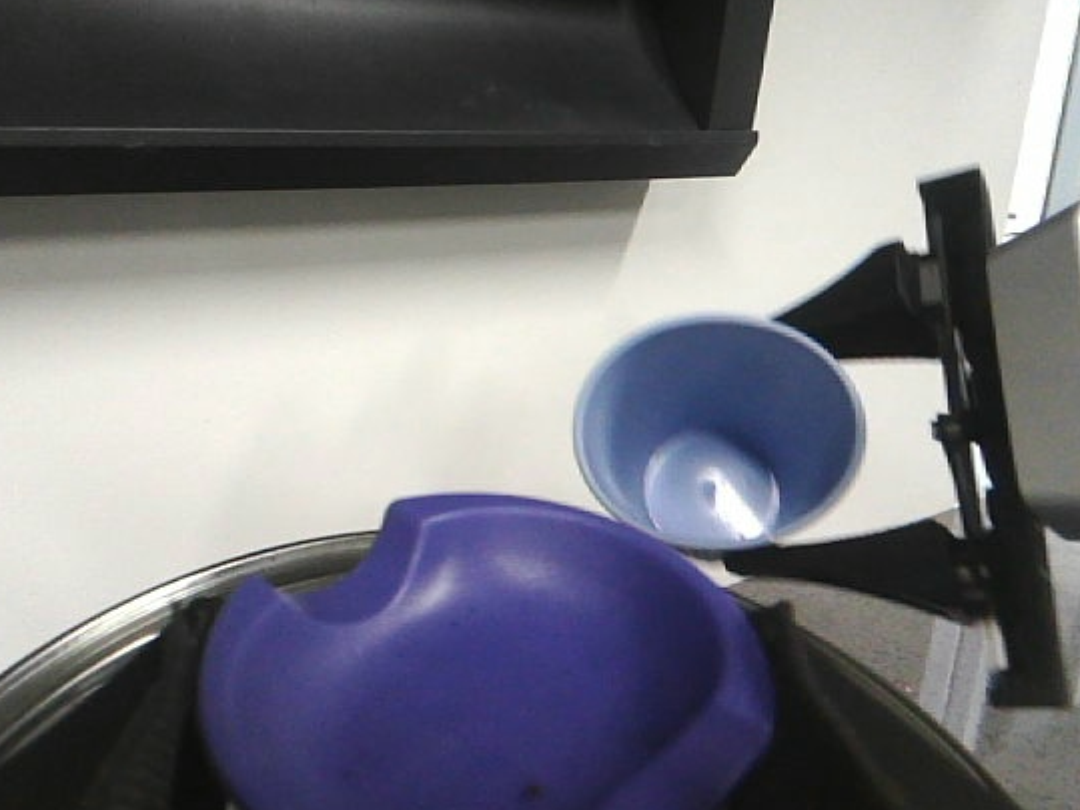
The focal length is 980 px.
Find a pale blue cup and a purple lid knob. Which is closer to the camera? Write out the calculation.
Pale blue cup: at (720, 436), depth ≈ 34.8 cm
Purple lid knob: at (477, 702), depth ≈ 10.1 cm
Comparison: 10.1 < 34.8
Answer: purple lid knob
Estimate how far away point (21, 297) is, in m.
0.396
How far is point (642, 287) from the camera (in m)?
0.582
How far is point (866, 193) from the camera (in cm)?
66.8
